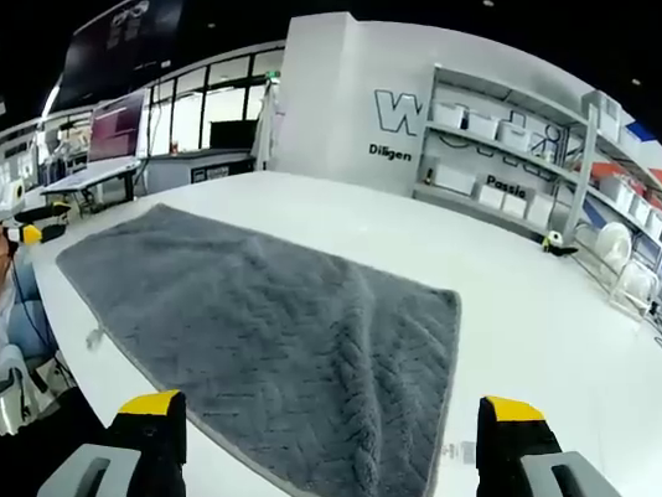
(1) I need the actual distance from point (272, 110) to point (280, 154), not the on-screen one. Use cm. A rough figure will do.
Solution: about 52 cm
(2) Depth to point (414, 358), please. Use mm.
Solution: about 247 mm
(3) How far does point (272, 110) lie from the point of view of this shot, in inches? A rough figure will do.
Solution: about 99 in
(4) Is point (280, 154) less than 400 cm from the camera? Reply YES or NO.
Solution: YES
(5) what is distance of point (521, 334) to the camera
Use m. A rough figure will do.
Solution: about 0.31 m
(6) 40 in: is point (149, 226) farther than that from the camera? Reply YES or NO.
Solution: NO
